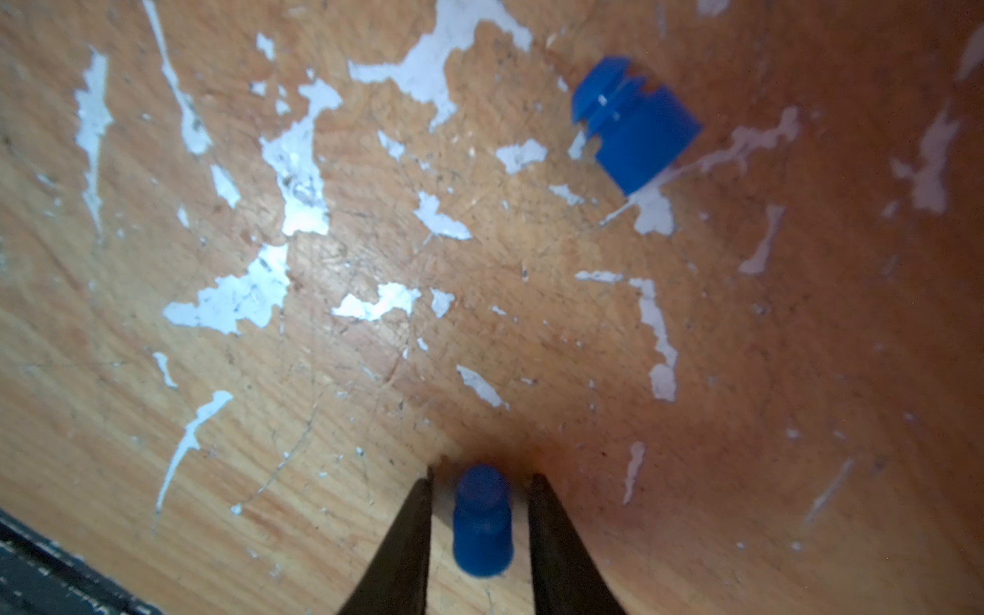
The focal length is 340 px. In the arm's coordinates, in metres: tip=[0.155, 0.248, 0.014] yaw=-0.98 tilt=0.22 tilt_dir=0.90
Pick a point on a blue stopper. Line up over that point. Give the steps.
Blue stopper: pixel (483, 513)
Spot straight below the gripper: (483, 496)
Gap right in the picture ~ 0.001 m
Gap up in the picture ~ 0.004 m
Picture right, in the arm's axes = (cos(yaw), sin(yaw)) = (cos(-0.98), sin(-0.98)) = (0.557, -0.830)
Picture up, in the arm's axes = (-sin(yaw), cos(yaw)) = (0.830, 0.557)
Move = gap right * picture right + gap up * picture up = 0.001 * (0.557, -0.830) + 0.004 * (0.830, 0.557) = (0.004, 0.001) m
New position = tip + move = (0.155, 0.248) + (0.004, 0.001) = (0.159, 0.249) m
Length of the move = sqrt(0.004**2 + 0.001**2) = 0.004 m
Already lined up (within 0.02 m)? 0.004 < 0.02, so yes
